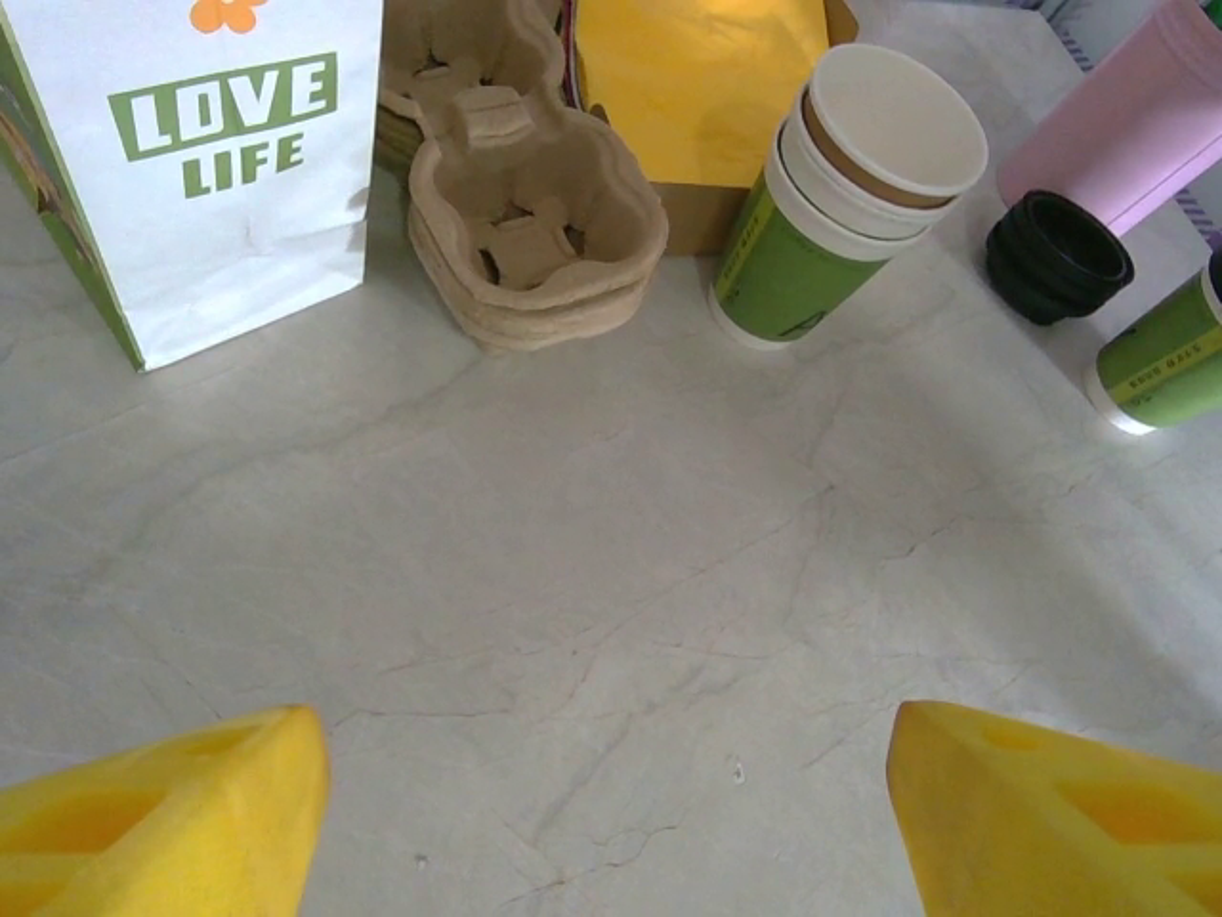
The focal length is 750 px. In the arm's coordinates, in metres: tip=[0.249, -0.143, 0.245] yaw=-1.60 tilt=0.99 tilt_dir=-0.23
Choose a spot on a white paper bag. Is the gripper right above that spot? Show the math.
White paper bag: at (197, 132)
Going straight down, the gripper lands at: (425, 831)
Gap right in the image ≈ -0.109 m
Gap up in the image ≈ 0.200 m
Image right, in the arm's axes = (cos(yaw), sin(yaw)) = (cos(-1.60), sin(-1.60)) = (-0.029, -1.000)
Image up, in the arm's axes = (-sin(yaw), cos(yaw)) = (1.000, -0.029)
Move = gap right · image right + gap up · image up = -0.109 · (-0.029, -1.000) + 0.200 · (1.000, -0.029) = (0.203, 0.103) m
New position = tip + move = (0.249, -0.143) + (0.203, 0.103) = (0.452, -0.040) m
Length of the move = √(0.203² + 0.103²) = 0.228 m
Lined up (within 0.02 m)? 0.228 ≥ 0.02, so no
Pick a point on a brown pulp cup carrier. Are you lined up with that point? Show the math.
Brown pulp cup carrier: at (537, 220)
Going straight down, the gripper lands at: (425, 831)
Gap right in the image ≈ 0.021 m
Gap up in the image ≈ 0.276 m
Image right, in the arm's axes = (cos(yaw), sin(yaw)) = (cos(-1.60), sin(-1.60)) = (-0.029, -1.000)
Image up, in the arm's axes = (-sin(yaw), cos(yaw)) = (1.000, -0.029)
Move = gap right · image right + gap up · image up = 0.021 · (-0.029, -1.000) + 0.276 · (1.000, -0.029) = (0.275, -0.029) m
New position = tip + move = (0.249, -0.143) + (0.275, -0.029) = (0.524, -0.172) m
Length of the move = √(0.275² + (-0.029)²) = 0.277 m
Lined up (within 0.02 m)? 0.277 ≥ 0.02, so no
